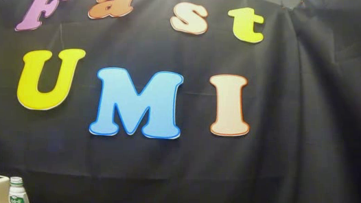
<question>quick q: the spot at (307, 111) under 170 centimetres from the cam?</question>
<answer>yes</answer>
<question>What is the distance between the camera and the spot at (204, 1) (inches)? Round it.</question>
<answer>approximately 45 inches</answer>
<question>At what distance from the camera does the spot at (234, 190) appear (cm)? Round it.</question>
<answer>approximately 80 centimetres</answer>
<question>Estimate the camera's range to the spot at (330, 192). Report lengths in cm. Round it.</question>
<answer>approximately 63 centimetres</answer>
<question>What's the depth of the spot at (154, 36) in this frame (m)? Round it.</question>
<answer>approximately 1.01 metres</answer>
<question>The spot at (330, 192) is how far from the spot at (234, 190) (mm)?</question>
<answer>approximately 387 millimetres</answer>
